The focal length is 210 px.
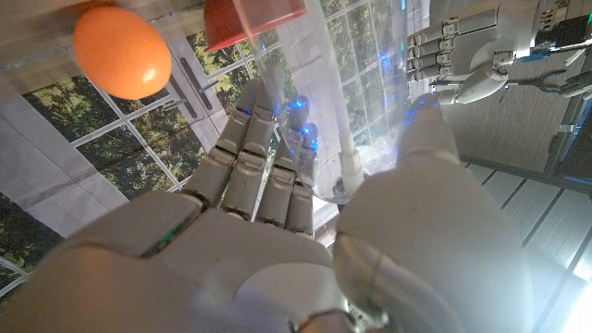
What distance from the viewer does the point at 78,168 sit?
497 mm

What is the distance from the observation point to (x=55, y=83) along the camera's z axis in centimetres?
43.6

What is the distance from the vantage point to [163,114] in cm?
54.3

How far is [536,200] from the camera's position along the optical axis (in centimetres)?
146.1

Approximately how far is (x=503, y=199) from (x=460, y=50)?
1803mm

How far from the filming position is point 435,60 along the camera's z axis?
1.192 ft

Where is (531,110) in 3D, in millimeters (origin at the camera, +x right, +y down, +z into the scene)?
(1584, -401, 1416)

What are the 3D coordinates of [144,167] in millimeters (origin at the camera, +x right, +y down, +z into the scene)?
(-421, -15, 562)

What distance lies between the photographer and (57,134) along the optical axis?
0.462m

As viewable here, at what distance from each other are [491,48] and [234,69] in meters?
0.558

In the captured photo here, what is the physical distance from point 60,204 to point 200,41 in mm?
505

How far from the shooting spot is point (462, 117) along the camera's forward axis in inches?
70.19

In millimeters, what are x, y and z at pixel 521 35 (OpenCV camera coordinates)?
(302, -174, 283)

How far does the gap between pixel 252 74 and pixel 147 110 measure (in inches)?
11.38

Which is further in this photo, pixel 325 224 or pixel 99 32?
pixel 325 224

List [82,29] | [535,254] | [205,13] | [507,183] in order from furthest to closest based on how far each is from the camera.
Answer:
[507,183] → [535,254] → [205,13] → [82,29]

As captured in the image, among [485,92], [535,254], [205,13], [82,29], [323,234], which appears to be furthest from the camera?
[535,254]

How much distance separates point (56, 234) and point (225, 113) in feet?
1.650

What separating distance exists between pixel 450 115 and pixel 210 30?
219.9cm

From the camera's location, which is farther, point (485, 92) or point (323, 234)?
point (323, 234)

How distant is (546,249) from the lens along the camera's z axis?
49.07 inches

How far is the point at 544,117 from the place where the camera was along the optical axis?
138.1cm

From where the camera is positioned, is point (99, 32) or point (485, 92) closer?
point (99, 32)
